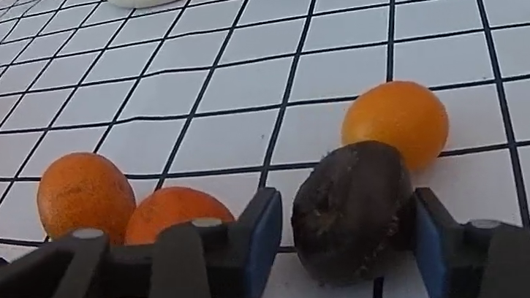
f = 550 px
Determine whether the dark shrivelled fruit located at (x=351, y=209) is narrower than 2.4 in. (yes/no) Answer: Yes
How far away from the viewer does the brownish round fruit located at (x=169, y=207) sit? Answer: Approx. 6.0 in
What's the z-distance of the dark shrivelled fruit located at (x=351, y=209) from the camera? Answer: Approx. 5.0 in
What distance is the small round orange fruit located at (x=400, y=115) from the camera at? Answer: Approx. 6.9 in
